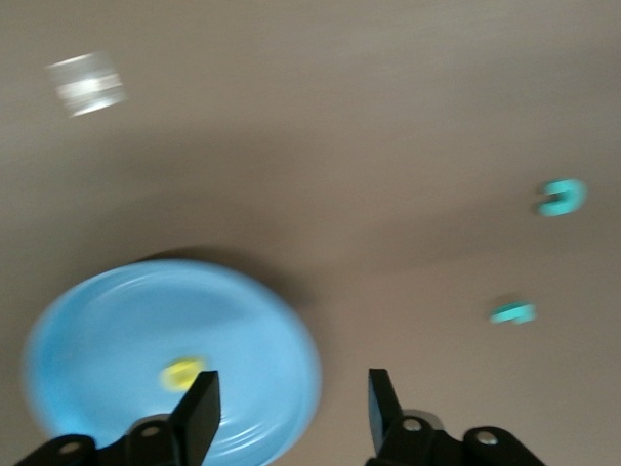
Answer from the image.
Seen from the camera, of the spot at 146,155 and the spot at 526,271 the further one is the spot at 526,271.
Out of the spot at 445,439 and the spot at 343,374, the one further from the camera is the spot at 343,374.
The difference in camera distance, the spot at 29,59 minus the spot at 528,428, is -117 mm.
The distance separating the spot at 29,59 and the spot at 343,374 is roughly 298 mm.
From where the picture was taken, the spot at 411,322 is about 305 mm away.
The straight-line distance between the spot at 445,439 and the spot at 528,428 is 308 mm.
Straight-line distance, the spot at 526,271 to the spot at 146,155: 283 mm.
